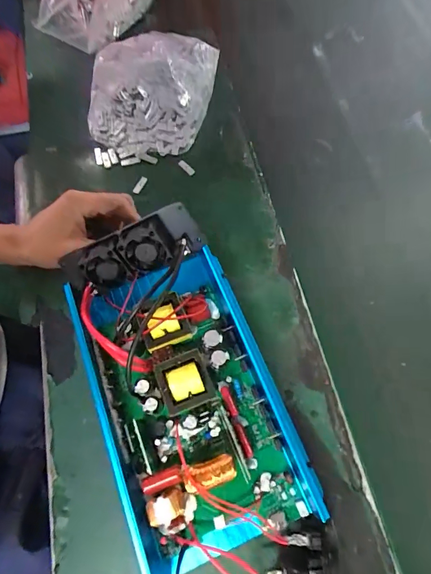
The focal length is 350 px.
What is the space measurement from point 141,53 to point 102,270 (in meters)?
0.295

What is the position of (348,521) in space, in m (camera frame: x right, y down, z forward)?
(0.117, 0.207, 0.312)

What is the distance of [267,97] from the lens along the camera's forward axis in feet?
2.847

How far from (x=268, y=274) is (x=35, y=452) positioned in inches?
14.04

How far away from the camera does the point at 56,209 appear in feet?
1.160

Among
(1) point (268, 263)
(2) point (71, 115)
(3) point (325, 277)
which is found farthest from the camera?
(3) point (325, 277)

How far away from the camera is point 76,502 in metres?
0.317

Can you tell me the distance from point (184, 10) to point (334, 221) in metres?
0.491

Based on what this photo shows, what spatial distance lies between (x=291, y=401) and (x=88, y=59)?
1.656ft

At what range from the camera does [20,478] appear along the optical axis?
16.50 inches

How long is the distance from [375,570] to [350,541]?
29 mm

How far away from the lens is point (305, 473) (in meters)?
0.306

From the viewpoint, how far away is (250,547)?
0.995 feet

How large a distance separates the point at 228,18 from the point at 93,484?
647mm

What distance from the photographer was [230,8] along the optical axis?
50.8 centimetres

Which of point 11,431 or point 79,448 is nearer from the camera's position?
point 79,448

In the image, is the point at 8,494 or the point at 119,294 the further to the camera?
the point at 8,494

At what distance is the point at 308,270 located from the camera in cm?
92.7

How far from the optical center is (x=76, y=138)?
45.6cm

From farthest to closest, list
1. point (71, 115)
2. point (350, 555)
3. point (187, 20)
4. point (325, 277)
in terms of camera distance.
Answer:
point (325, 277) → point (187, 20) → point (71, 115) → point (350, 555)

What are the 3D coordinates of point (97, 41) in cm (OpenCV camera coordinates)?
(-16.6, -34.7, 49.8)

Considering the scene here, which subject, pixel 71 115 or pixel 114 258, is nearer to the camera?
pixel 114 258

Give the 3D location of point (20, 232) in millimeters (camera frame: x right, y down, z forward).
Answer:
(-196, -55, 354)
